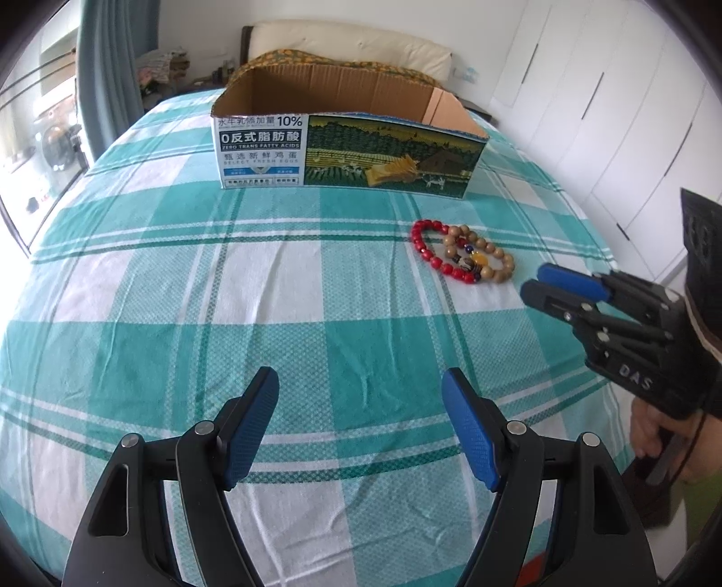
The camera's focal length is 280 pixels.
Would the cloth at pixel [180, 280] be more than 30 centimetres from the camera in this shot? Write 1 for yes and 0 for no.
0
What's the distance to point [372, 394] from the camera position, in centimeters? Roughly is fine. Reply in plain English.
That's 16 centimetres.
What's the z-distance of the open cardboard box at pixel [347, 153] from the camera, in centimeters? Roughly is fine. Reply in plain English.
24 centimetres or so.
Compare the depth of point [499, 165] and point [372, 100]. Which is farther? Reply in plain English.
I'd go with point [499, 165].
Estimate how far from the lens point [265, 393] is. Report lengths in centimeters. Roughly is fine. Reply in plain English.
I'd estimate 10 centimetres.
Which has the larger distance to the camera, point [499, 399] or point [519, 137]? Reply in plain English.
That's point [519, 137].
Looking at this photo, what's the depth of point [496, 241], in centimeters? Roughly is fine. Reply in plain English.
Looks like 27 centimetres.
